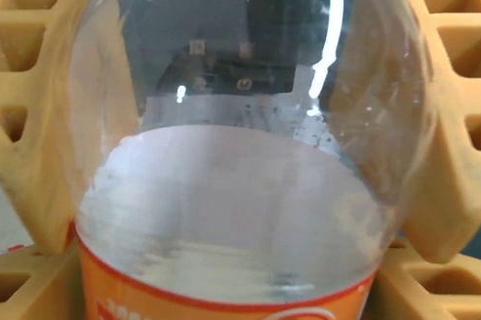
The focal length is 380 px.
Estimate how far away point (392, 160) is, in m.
0.06
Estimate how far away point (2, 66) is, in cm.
6.6
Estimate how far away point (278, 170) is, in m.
0.05
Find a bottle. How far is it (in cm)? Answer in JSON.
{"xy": [248, 111], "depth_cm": 5.4}
